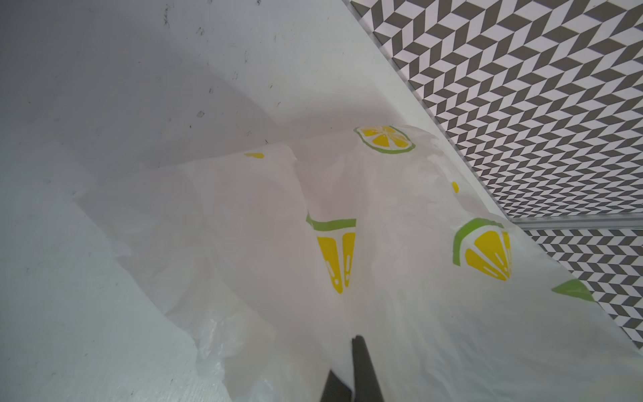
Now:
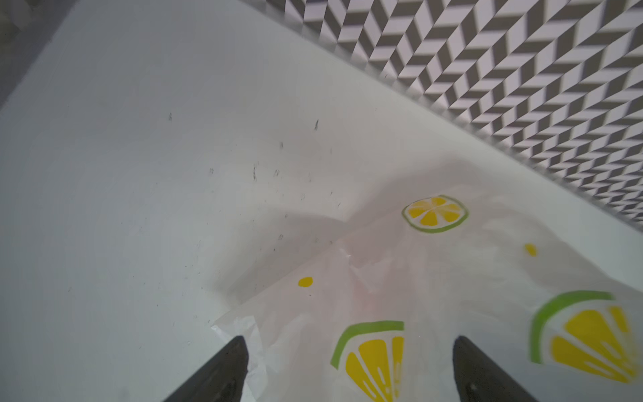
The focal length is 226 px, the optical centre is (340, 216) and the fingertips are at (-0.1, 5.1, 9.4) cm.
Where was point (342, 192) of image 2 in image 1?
[281, 90]
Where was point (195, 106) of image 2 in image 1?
out of view
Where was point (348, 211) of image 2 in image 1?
[286, 114]
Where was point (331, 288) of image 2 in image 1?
[283, 174]
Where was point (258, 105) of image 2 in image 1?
out of view
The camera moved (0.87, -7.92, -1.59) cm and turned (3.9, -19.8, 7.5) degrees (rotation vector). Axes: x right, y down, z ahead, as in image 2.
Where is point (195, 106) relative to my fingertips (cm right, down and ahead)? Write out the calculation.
Same point in image 1: out of view, so can't triangulate
Depth by eye ~ 24.2 cm
Right of the camera ~ -15.7 cm
Down from the camera ~ -11.0 cm
Offset = (right, down, depth) - fingertips = (-15.7, -11.0, 24.2) - (-0.1, 5.1, 9.4) = (-15.6, -16.1, 14.8) cm
Between the fingers? no
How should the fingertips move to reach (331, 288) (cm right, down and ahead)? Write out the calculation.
Same point in image 1: (283, 174)
Lens distortion: small
With the camera's turn undone = (283, 174) rotated by (-3.9, 19.8, -7.5) degrees = (359, 193)
Disparity in y = 193 - 288 = -95 px
Pixels from centre = 193 - 216 = -23 px
Depth = (focal length * move down - pixels from centre * move ahead) / disparity = (226 * (-7.92) - (-23) * (-1.59)) / (-95) = (-1789.92 - 36.57) / (-95) = -1826.49 / (-95) = 19.2 cm
Right of the camera ~ -0.8 cm
Down from the camera ~ 5.8 cm
Offset = (right, down, depth) - fingertips = (-0.8, 5.8, 19.2) - (-0.1, 5.1, 9.4) = (-0.7, 0.7, 9.8) cm
Between the fingers? no
